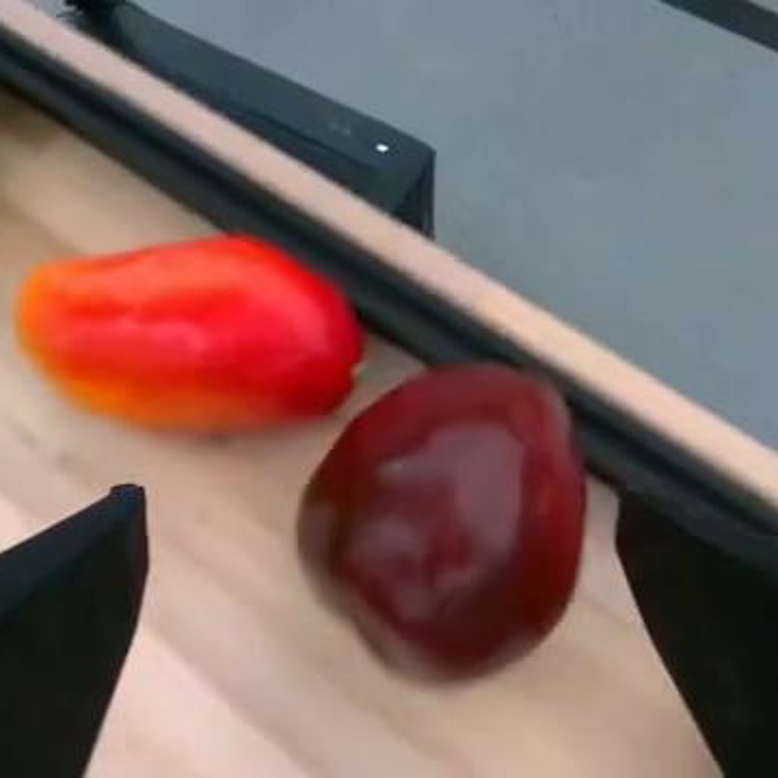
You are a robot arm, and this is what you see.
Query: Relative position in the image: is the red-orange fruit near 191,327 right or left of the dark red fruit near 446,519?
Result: left
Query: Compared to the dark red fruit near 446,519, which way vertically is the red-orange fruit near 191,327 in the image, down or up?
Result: up
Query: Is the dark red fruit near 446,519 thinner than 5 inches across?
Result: Yes
